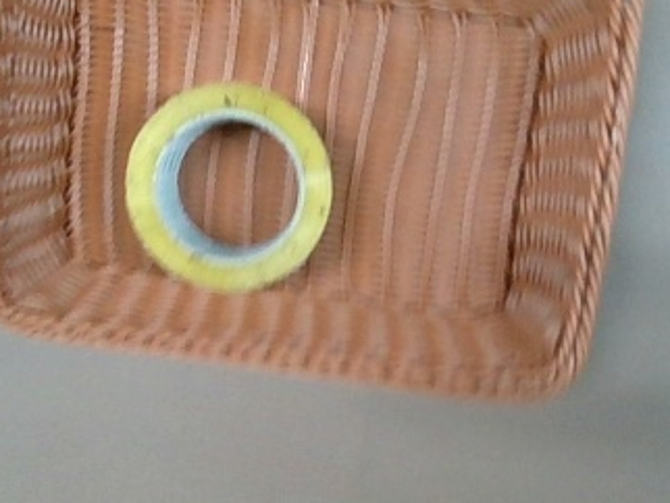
Input: Report the depth value at the spot at pixel (x=161, y=427).
Output: 511 millimetres.
Input: Relative to the camera, is the spot at pixel (x=163, y=452) farther off than the spot at pixel (x=619, y=146)? (yes/no)
Output: Yes.
Input: Distance of the spot at pixel (x=633, y=169) from the lens?
Output: 486 millimetres.
